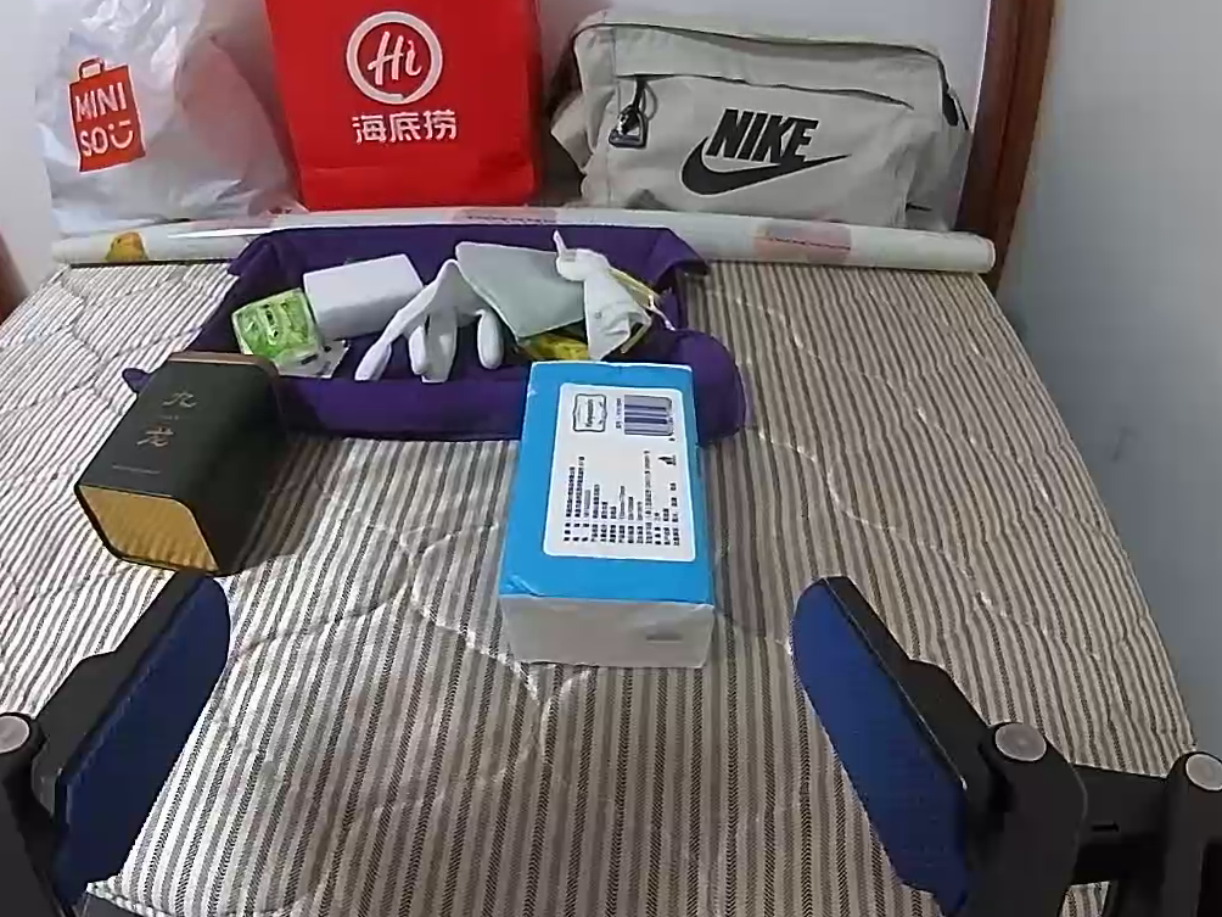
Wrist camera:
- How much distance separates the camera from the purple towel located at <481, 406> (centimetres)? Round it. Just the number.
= 43
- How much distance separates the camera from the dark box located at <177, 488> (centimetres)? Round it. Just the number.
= 34
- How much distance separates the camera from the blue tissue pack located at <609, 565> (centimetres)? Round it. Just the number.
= 30
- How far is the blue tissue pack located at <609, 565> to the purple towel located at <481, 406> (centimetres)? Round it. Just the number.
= 16
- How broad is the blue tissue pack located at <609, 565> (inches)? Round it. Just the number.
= 3
